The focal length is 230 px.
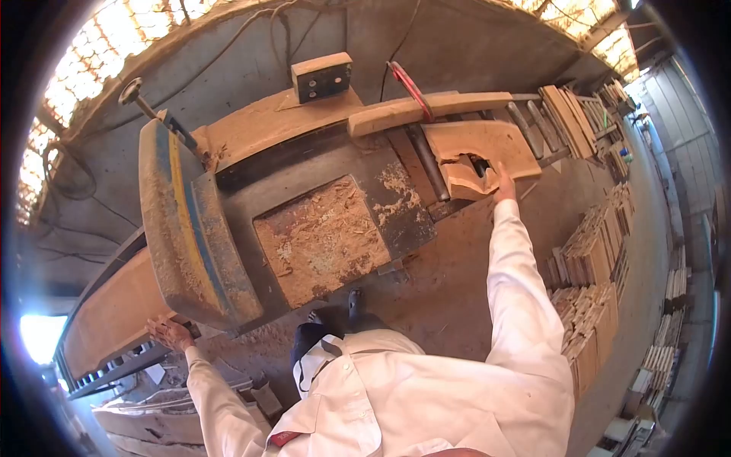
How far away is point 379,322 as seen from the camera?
5.002 ft

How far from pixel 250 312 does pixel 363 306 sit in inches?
44.67

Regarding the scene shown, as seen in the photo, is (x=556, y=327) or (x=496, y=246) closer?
(x=556, y=327)

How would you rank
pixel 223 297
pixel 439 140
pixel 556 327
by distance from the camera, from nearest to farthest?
pixel 556 327 < pixel 223 297 < pixel 439 140

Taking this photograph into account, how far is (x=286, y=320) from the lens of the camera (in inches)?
54.63

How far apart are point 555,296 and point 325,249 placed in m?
2.172

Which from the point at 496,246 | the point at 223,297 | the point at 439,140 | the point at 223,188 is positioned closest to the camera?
the point at 223,297

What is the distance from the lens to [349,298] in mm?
1482

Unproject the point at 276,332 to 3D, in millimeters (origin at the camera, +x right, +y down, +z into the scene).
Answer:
(-646, 617, 1384)

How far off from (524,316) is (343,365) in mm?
322

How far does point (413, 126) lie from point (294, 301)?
2.171 ft

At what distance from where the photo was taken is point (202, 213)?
441 mm

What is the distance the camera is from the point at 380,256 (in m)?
0.645

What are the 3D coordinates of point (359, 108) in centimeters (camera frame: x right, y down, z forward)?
(-4.2, -43.0, 67.7)

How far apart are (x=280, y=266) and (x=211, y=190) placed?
0.271 meters

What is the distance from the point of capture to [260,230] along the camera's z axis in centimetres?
59.1

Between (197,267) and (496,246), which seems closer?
(197,267)

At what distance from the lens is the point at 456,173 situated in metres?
0.637

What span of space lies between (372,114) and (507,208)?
1.441 ft

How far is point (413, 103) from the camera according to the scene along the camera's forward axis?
61.6 centimetres

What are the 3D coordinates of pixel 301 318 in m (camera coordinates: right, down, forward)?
(-0.463, 0.512, 1.421)

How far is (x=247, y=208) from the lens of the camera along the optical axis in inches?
22.80
